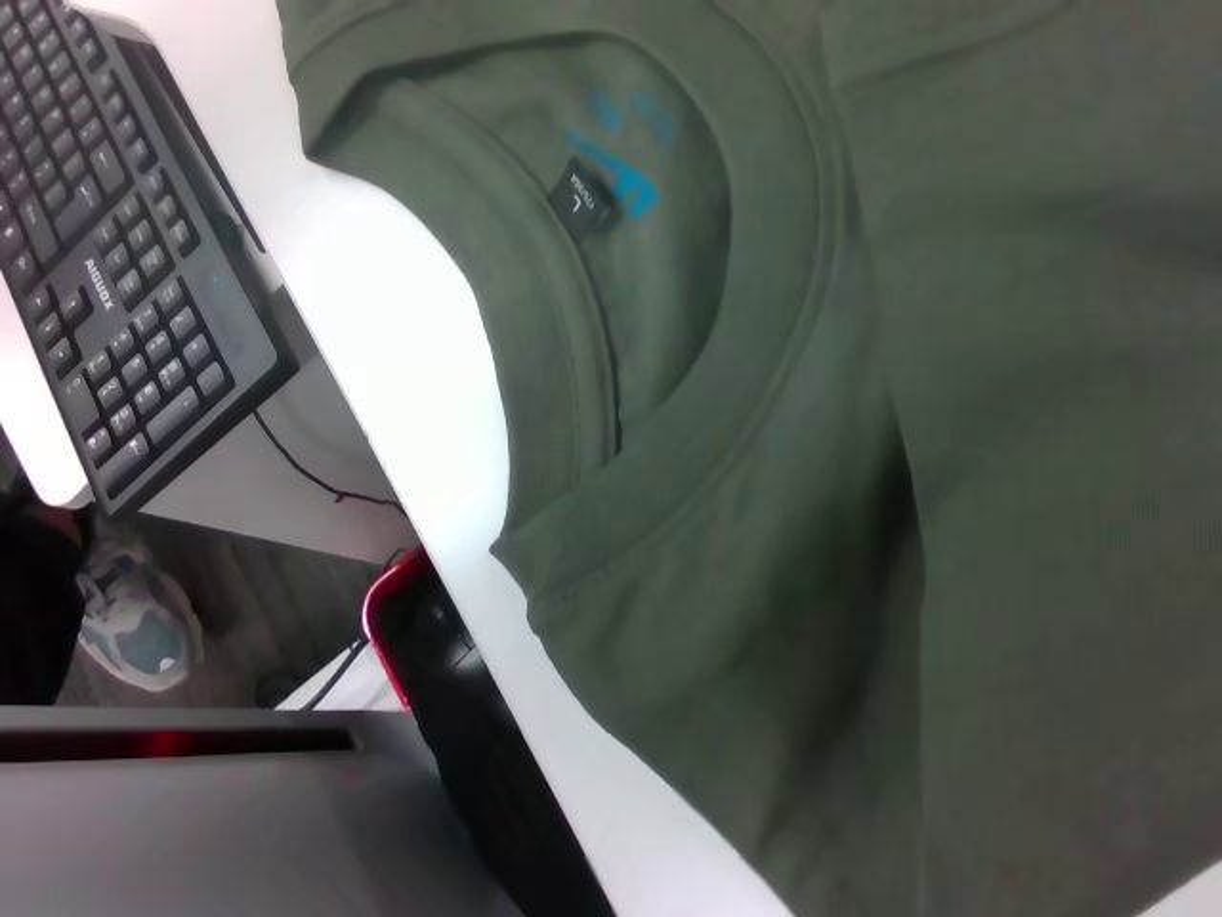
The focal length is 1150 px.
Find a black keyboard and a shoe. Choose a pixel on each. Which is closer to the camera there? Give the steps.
Black keyboard: at (115, 287), depth ≈ 59.1 cm
Shoe: at (134, 619), depth ≈ 111.2 cm
Depths: 59.1 < 111.2
Closer: black keyboard
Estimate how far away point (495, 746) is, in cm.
66.9
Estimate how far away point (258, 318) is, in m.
0.558
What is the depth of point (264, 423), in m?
0.621
